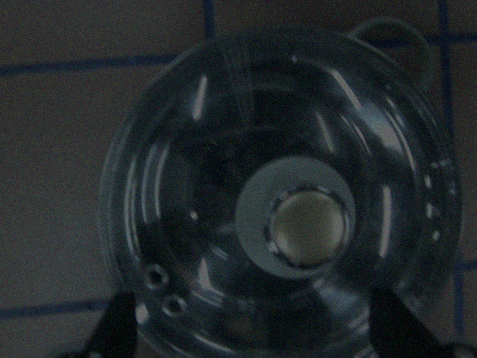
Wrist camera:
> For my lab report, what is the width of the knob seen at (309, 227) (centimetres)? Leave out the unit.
3.7
